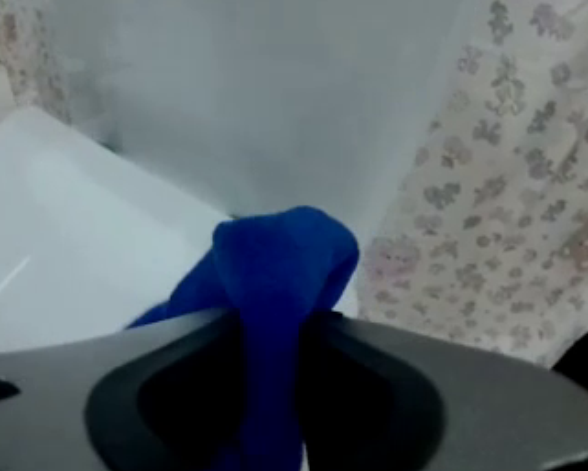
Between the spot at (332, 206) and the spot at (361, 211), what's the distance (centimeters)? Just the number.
2.0
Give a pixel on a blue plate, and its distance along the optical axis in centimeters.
no blue plate in view
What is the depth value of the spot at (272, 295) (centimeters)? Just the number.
9.6
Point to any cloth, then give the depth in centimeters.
(272, 295), 9.6 cm
